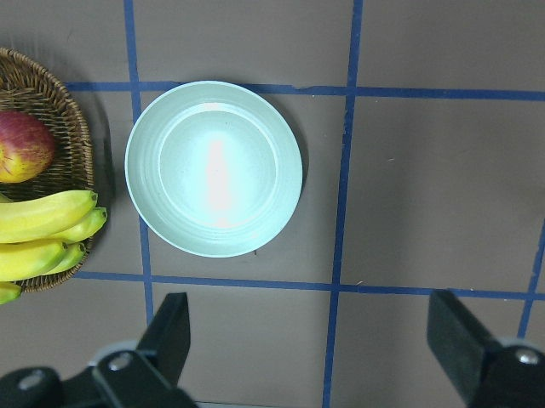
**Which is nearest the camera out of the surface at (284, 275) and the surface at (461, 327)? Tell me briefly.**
The surface at (461, 327) is the nearer one.

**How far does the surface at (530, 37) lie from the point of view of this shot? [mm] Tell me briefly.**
Around 408mm.

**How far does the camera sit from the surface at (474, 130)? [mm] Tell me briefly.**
Approximately 437mm.

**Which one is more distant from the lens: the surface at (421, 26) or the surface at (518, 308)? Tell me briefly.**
The surface at (518, 308) is the farther one.

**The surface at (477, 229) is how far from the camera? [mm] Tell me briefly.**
Approximately 468mm.

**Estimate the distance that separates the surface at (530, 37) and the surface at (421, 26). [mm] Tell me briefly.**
roughly 112mm

